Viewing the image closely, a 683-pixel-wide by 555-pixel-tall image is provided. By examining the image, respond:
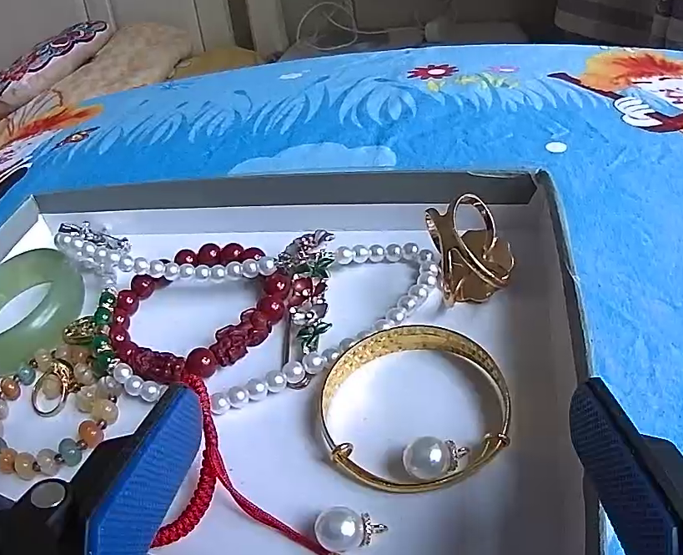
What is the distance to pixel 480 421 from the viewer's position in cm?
15.6

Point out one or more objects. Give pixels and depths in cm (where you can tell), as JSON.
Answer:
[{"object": "green jade bangle", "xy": [18, 301]}, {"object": "red cord", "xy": [211, 457]}, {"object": "gold flower ring", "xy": [468, 254]}, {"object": "shallow grey tray", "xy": [564, 288], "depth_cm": 16.1}, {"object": "pearl necklace", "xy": [385, 254]}, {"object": "dark red bead bracelet", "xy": [218, 335]}]

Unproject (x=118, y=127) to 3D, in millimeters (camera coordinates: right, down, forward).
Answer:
(-204, -133, 423)

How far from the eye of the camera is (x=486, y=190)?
21.2 cm

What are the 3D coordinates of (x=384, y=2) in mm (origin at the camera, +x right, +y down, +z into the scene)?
(87, -608, 1026)

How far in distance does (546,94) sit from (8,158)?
1.642 ft

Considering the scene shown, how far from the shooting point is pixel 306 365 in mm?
177

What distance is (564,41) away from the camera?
0.759 metres

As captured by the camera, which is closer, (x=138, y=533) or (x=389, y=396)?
(x=138, y=533)

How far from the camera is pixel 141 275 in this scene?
0.746ft

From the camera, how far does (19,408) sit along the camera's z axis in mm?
188

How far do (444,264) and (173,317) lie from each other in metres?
0.117

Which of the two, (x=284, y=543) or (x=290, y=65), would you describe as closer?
(x=284, y=543)

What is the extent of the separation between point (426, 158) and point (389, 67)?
172 mm

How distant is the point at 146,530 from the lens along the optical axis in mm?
82

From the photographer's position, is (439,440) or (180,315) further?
(180,315)

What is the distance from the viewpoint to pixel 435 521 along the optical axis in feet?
0.441

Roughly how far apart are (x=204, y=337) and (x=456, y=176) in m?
0.125
